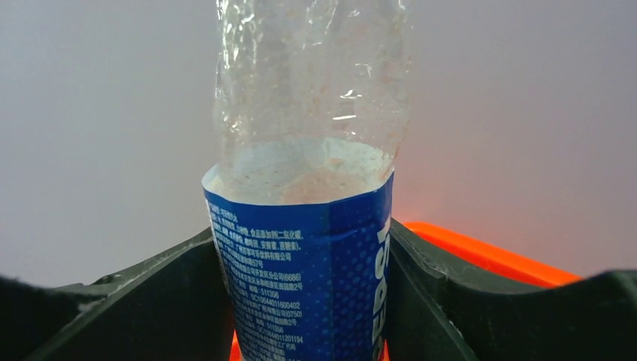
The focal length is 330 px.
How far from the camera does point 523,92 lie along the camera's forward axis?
1.060 feet

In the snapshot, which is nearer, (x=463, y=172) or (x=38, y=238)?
(x=463, y=172)

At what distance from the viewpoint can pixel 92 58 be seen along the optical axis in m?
0.38

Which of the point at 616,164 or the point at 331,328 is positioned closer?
the point at 331,328

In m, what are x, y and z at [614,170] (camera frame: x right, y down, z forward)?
(0.312, -0.010, 0.337)

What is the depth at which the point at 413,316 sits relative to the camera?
3.61 inches

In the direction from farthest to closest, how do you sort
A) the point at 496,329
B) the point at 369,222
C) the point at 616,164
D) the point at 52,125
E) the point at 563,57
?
the point at 52,125, the point at 616,164, the point at 563,57, the point at 369,222, the point at 496,329

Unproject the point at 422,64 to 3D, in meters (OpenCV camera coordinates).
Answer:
(0.107, -0.116, 0.326)

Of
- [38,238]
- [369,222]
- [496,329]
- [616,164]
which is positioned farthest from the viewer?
[38,238]

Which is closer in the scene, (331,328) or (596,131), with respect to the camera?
(331,328)

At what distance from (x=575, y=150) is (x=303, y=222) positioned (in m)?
0.38

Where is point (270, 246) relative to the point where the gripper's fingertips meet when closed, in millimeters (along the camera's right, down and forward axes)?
(-8, -2, -69)

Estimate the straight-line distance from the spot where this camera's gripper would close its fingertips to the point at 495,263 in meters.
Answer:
0.24

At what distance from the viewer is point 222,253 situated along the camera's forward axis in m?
0.09

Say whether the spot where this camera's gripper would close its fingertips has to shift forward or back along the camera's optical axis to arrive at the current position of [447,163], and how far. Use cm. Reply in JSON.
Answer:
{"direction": "forward", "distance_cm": 22.2}

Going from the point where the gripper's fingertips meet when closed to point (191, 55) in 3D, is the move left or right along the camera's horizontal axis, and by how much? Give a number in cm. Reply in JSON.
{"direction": "left", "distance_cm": 13.3}

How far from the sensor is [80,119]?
425mm

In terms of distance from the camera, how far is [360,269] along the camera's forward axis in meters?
0.09

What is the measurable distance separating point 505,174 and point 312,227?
356 mm

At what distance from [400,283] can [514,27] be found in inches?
11.95

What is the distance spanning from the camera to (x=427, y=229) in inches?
15.11

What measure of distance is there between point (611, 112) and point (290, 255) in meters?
0.39

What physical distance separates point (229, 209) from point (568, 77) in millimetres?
364

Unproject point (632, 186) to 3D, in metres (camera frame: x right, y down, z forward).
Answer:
(0.333, 0.006, 0.340)

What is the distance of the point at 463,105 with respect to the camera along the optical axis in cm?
34.0

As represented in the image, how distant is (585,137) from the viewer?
32.9cm

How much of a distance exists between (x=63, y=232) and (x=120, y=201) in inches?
5.66
